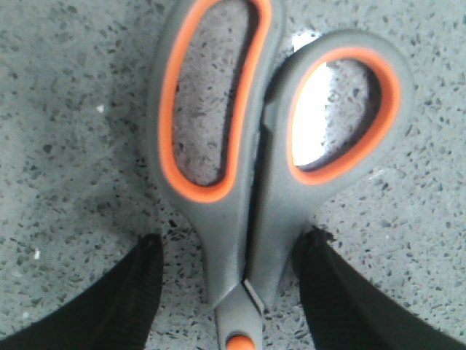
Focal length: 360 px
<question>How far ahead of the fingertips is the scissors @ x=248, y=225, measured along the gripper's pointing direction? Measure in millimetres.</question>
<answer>6 millimetres.</answer>
